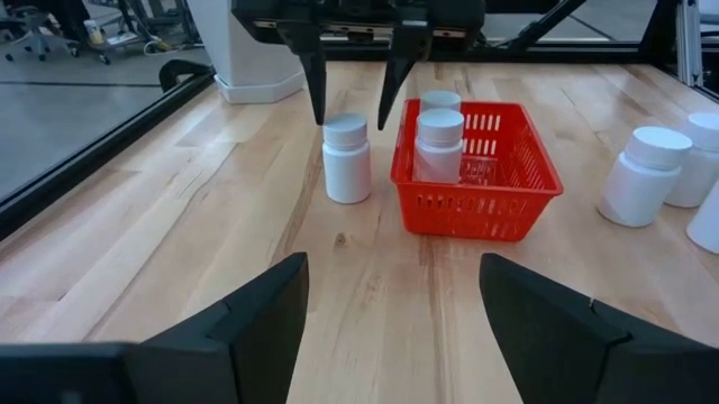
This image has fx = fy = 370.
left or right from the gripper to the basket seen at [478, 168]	Right
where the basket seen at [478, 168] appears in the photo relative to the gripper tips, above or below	Above
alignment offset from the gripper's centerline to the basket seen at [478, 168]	0.101 m to the right / 0.032 m down
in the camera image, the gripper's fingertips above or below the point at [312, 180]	Below
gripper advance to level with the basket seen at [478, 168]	0.249 m
